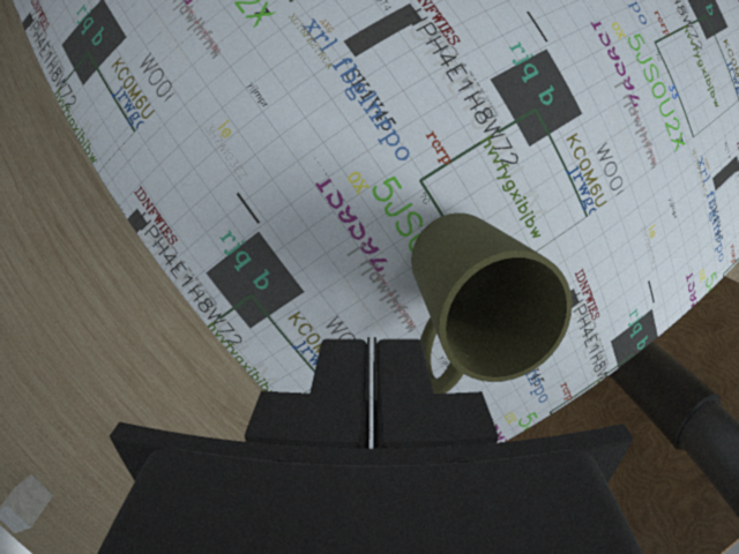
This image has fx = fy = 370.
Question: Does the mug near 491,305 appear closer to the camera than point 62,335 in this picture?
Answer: yes

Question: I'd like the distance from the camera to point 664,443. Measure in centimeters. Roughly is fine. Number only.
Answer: 44

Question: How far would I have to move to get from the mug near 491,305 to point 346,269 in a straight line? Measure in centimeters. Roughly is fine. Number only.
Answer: 10

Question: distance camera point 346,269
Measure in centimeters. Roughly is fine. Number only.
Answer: 27

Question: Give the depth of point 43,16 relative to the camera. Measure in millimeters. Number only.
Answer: 183

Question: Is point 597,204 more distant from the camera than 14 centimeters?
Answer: yes

